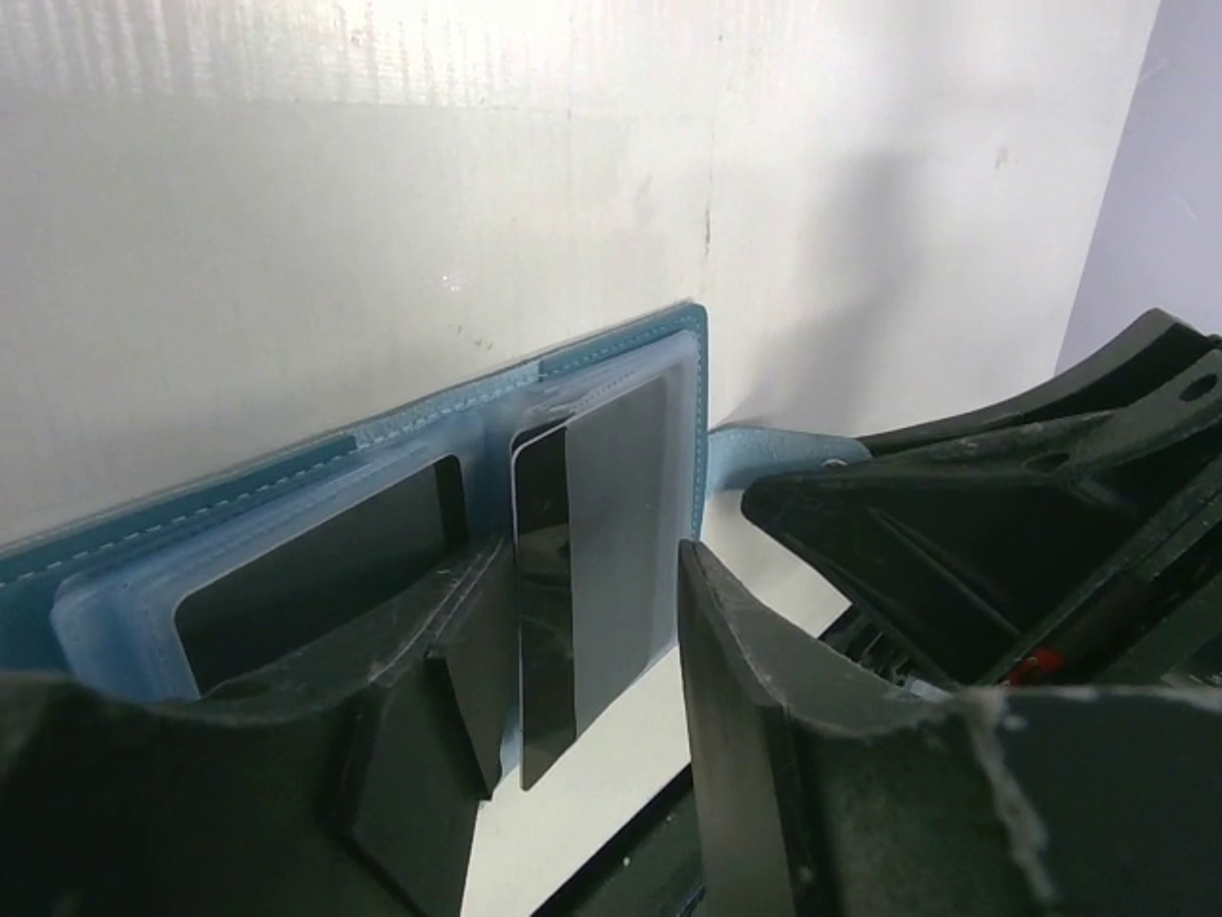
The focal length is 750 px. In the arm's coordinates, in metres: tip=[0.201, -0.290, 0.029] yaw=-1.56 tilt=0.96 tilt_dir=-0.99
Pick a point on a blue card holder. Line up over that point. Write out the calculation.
Blue card holder: at (289, 488)
Spot straight below the gripper: (561, 531)
Error right in the picture ≈ -0.050 m
Error up in the picture ≈ 0.027 m
Picture right, in the arm's axes = (cos(yaw), sin(yaw)) = (cos(-1.56), sin(-1.56)) = (0.011, -1.000)
Picture up, in the arm's axes = (-sin(yaw), cos(yaw)) = (1.000, 0.011)
Move = error right × picture right + error up × picture up = -0.050 × (0.011, -1.000) + 0.027 × (1.000, 0.011) = (0.026, 0.050) m
Goal = tip + move = (0.201, -0.290) + (0.026, 0.050) = (0.227, -0.240) m
Length of the move = √(0.026² + 0.050²) = 0.056 m
Lined up to begin with (within 0.02 m)? 0.056 ≥ 0.02, so no
